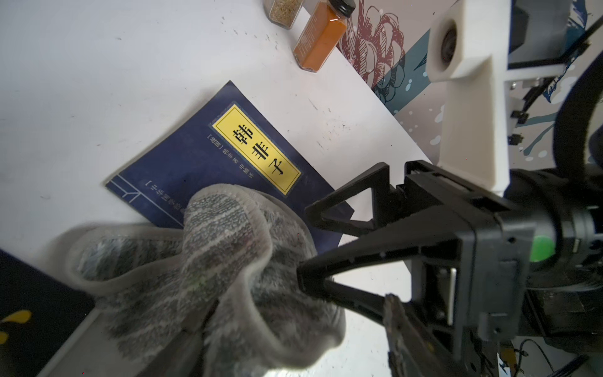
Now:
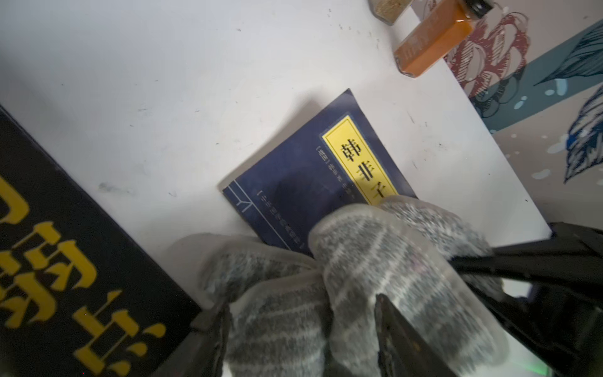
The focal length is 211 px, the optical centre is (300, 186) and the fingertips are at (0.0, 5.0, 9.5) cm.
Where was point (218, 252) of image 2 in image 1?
[86, 241]
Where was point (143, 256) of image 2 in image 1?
[11, 260]
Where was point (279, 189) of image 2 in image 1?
[171, 177]
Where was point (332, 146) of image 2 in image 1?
[224, 133]
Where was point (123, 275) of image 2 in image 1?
out of view
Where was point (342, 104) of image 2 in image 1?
[226, 95]
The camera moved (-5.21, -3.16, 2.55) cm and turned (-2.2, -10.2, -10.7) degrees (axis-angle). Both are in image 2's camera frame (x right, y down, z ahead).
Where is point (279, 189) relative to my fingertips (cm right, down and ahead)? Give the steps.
In image 1: (171, 177)
Lens distortion: small
Corrected for the turn = (171, 177) rotated by (2.2, 10.2, 10.7) degrees = (222, 151)
Shift in x = 222 - 279 = -57 px
Pixels from centre = 222 - 300 = -78 px
Depth = (focal length * move right - pixels from centre * move ahead) / shift = (211 * (-5.21) - (-78) * 2.55) / (-57) = (-1099.31 - (-198.9)) / (-57) = -900.41 / (-57) = 15.8 cm
Right of the camera = (x - centre x) * depth / focal length = (279 - 300) * 15.8 / 211 = -1.6 cm
Down from the camera = (y - centre y) * depth / focal length = (189 - 186) * 15.8 / 211 = 0.2 cm
Offset = (right, down, depth) - fingertips = (-1.6, 0.2, 15.8) - (0.0, 5.0, 9.5) = (-1.6, -4.8, 6.3) cm
Would closing now pinch that exact spot? no
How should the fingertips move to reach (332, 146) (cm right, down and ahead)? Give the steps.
In image 1: (224, 133)
Lens distortion: small
Corrected for the turn = (224, 133) rotated by (2.2, 10.2, 10.7) degrees = (275, 117)
Shift in x = 275 - 332 = -57 px
Pixels from centre = 275 - 300 = -25 px
Depth = (focal length * move right - pixels from centre * move ahead) / shift = (211 * (-5.21) - (-25) * 2.55) / (-57) = (-1099.31 - (-63.75)) / (-57) = -1035.56 / (-57) = 18.2 cm
Right of the camera ~ 2.8 cm
Down from the camera ~ -3.2 cm
Offset = (right, down, depth) - fingertips = (2.8, -3.2, 18.2) - (0.0, 5.0, 9.5) = (2.8, -8.2, 8.7) cm
Would closing now pinch that exact spot? no
